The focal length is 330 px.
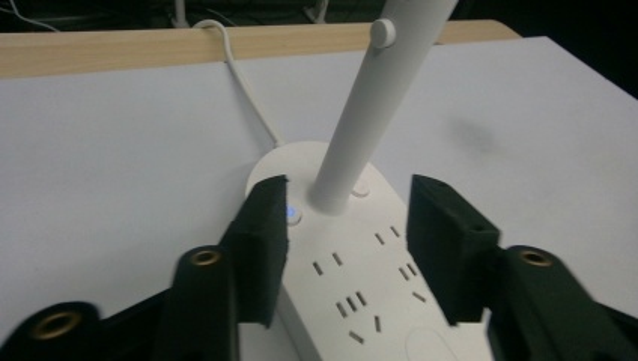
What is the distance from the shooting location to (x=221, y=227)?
0.205 m

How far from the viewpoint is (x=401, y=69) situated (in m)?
0.120

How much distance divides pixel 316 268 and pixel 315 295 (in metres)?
0.014

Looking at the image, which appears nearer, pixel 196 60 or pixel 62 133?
pixel 62 133

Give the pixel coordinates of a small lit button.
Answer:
(291, 217)

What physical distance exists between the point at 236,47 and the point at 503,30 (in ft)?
1.691

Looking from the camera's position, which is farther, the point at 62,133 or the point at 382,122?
the point at 62,133

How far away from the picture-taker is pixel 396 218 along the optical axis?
205 millimetres

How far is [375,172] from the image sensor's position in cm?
22.6

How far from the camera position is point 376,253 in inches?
7.35

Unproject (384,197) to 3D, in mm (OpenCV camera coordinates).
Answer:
(43, 11, 214)

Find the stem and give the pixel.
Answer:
(367, 119)

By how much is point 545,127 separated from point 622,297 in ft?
0.672

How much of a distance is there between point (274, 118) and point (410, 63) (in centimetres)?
17.6

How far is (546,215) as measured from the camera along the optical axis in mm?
294

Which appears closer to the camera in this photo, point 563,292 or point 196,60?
point 563,292

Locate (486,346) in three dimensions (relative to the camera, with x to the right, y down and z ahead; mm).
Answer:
(88, 87, 170)

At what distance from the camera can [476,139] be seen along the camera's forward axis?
1.106 ft

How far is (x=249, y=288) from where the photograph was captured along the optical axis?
7.5 cm
